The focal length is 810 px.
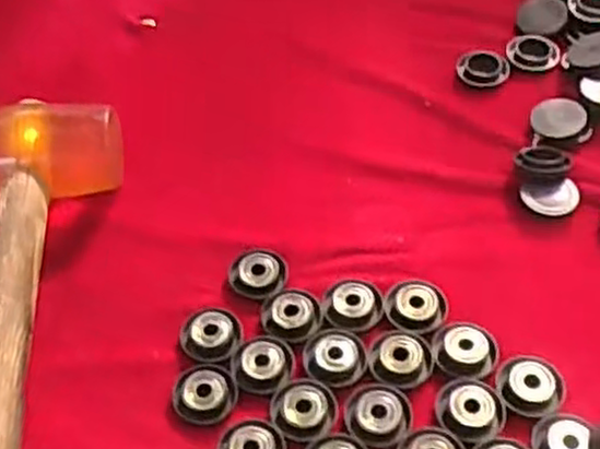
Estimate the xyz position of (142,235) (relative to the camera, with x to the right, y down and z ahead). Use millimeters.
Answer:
(-93, 6, 473)

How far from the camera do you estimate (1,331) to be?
40.2 centimetres

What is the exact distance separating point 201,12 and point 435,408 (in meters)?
0.35

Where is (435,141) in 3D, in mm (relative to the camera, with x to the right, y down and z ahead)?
(85, -52, 519)

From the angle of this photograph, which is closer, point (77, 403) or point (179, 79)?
point (77, 403)

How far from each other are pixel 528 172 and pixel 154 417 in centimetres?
26.3

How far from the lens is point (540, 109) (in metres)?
0.53

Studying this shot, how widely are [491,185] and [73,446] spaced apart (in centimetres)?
28.1

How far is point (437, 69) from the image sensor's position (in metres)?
0.56

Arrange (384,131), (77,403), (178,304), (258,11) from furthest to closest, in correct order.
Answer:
(258,11) → (384,131) → (178,304) → (77,403)

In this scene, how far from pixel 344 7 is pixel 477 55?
10.9 cm

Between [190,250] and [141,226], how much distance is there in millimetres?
35

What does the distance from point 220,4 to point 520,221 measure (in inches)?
11.05

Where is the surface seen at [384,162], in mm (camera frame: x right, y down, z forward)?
(52, -39, 512)

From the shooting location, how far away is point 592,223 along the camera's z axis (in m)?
0.47

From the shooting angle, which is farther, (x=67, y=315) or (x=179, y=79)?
(x=179, y=79)

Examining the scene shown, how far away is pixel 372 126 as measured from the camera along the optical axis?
0.53m

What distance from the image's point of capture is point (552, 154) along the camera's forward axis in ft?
1.64

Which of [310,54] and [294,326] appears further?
[310,54]

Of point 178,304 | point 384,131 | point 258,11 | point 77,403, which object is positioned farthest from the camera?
point 258,11

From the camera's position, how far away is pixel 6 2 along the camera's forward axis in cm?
60.7

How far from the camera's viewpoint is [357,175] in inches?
19.98

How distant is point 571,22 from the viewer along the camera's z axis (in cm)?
57.5
